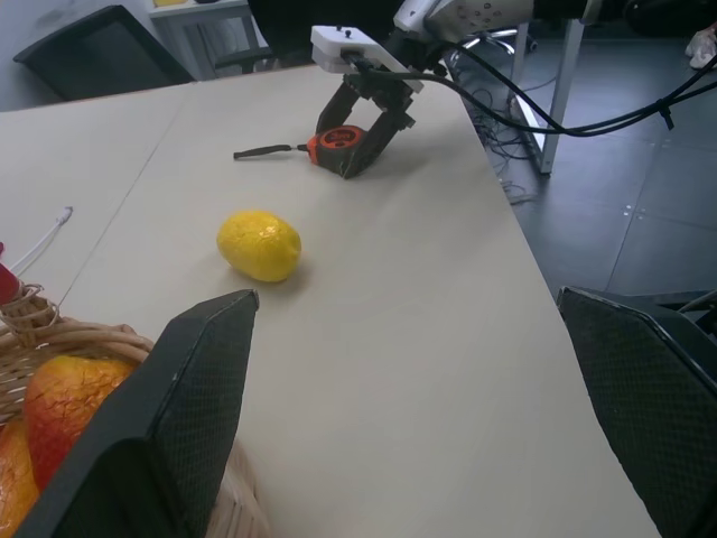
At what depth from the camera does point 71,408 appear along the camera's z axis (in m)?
0.179

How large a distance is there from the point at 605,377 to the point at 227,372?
0.230 ft

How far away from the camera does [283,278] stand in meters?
0.352

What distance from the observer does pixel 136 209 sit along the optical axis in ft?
1.565

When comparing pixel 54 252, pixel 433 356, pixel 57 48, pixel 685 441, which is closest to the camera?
pixel 685 441

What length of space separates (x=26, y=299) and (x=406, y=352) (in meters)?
0.212

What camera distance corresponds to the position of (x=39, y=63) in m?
0.845

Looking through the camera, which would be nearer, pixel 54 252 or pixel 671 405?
pixel 671 405

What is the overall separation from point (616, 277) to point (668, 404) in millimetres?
1190

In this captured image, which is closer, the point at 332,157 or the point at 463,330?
the point at 463,330

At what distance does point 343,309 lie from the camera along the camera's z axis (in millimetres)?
327

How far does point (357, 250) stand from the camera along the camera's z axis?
37.1 cm

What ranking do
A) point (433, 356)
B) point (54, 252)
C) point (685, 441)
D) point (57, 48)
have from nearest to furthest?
point (685, 441)
point (433, 356)
point (54, 252)
point (57, 48)

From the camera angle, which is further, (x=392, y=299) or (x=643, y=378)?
(x=392, y=299)

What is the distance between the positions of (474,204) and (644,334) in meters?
0.332

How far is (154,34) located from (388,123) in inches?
39.97

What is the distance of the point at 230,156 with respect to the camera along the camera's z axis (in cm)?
52.3

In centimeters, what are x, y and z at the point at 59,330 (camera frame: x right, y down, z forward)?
(-15.2, 3.0, 22.4)

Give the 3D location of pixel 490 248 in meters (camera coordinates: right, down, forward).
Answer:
(0.105, -0.019, 0.354)

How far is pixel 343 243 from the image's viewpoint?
1.243 ft

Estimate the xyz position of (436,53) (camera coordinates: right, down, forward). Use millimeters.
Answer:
(74, -209, 419)

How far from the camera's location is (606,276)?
110.3 cm
